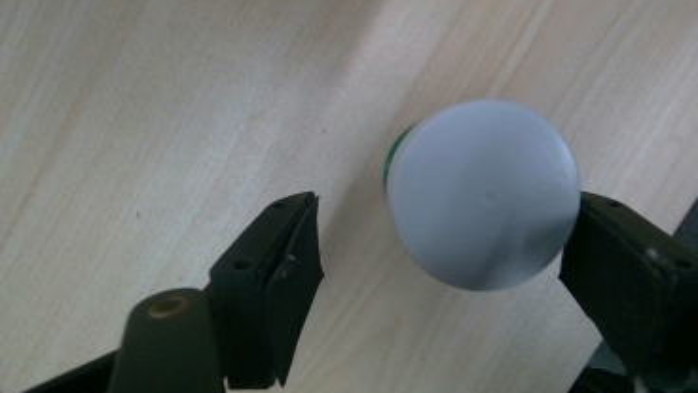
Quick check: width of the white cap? 41mm.
